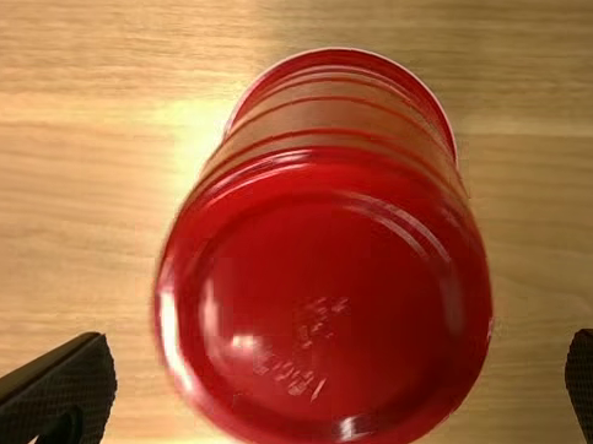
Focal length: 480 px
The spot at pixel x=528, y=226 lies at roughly 7.5 inches from the camera.
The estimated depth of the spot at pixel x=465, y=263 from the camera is 3.2 inches.
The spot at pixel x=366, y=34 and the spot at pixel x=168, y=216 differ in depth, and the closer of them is the spot at pixel x=366, y=34.
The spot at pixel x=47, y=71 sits 7.4 inches from the camera.
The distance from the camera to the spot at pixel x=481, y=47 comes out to 6.6 inches.
